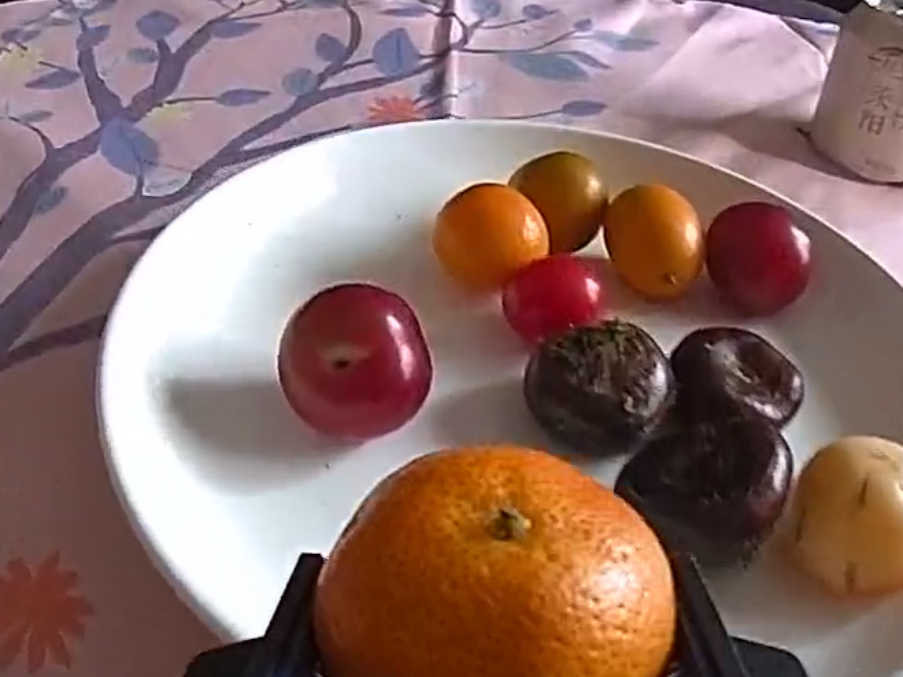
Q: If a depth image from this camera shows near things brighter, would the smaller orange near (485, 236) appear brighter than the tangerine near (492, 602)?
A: no
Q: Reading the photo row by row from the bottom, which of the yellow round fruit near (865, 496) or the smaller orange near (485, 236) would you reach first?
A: the yellow round fruit
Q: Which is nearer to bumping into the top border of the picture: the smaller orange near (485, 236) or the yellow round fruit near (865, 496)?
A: the smaller orange
